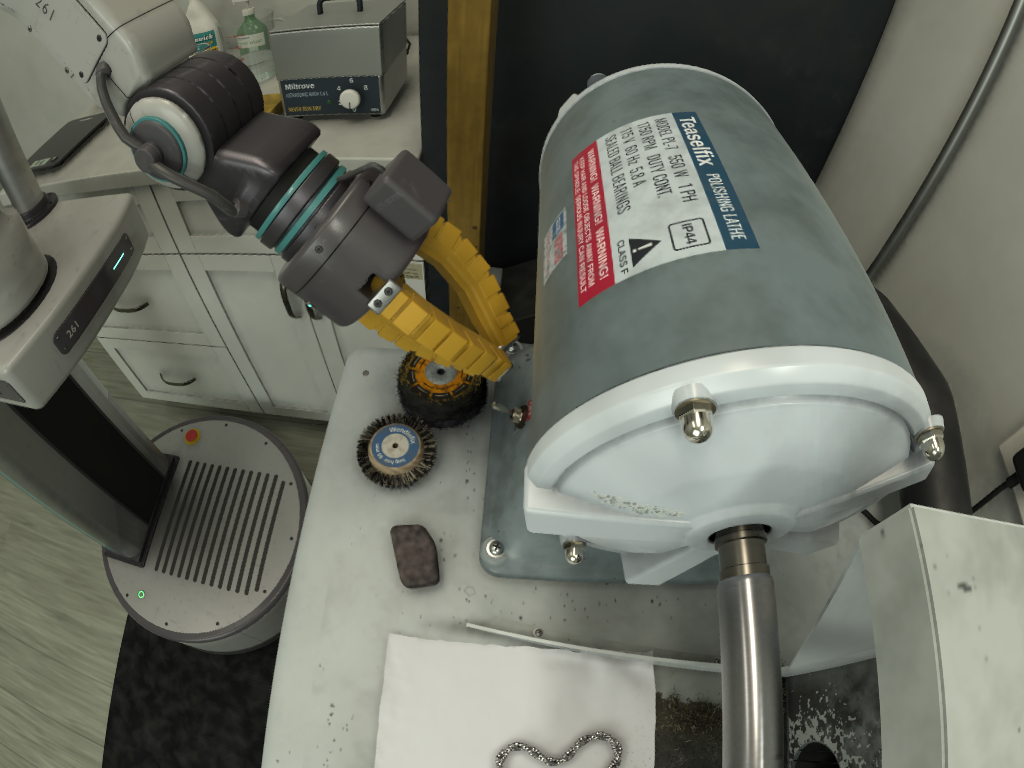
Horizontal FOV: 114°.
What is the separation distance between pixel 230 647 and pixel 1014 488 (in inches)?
52.79

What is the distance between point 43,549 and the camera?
1077 millimetres

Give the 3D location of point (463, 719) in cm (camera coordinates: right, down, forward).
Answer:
(-3.4, 23.2, 30.3)

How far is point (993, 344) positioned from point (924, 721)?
18.20 inches

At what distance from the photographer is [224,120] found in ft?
0.684

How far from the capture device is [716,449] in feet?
0.498

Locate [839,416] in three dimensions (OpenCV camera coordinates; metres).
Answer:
(0.102, 0.010, 0.138)

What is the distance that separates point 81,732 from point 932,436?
5.727ft

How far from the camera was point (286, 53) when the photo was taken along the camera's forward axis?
633 mm

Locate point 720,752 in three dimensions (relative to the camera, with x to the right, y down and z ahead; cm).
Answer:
(15.5, 27.3, 29.1)

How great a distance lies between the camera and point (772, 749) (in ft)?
0.429

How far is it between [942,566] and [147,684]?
1539mm

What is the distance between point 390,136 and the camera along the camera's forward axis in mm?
710

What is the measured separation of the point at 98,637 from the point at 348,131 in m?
1.442

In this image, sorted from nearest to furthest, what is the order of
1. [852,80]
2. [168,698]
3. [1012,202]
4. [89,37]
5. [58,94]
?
1. [89,37]
2. [1012,202]
3. [852,80]
4. [168,698]
5. [58,94]

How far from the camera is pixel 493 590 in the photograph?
0.361 meters

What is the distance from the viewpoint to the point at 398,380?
0.419m

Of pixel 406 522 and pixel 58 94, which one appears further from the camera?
pixel 58 94

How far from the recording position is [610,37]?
52.2cm

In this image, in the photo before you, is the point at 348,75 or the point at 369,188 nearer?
the point at 369,188

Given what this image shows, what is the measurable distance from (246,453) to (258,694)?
601 mm

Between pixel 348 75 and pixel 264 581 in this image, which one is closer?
pixel 348 75

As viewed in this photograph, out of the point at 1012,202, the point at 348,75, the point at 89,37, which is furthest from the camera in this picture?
the point at 348,75
